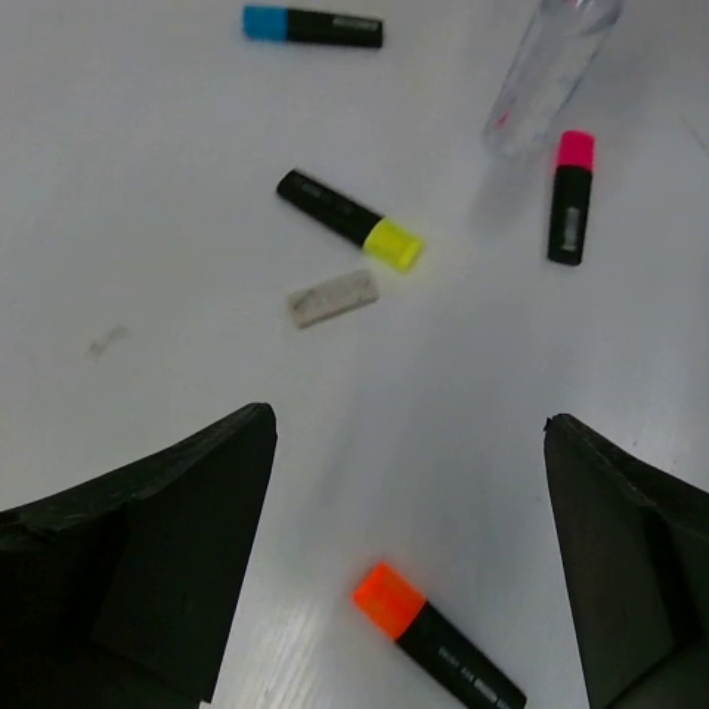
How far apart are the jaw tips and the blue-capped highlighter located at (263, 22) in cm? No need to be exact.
40 centimetres.
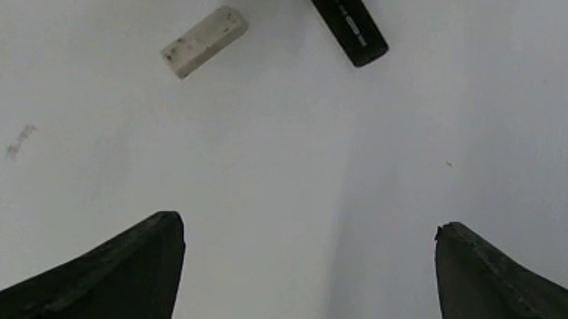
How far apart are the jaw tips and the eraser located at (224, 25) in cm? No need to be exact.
26 centimetres.
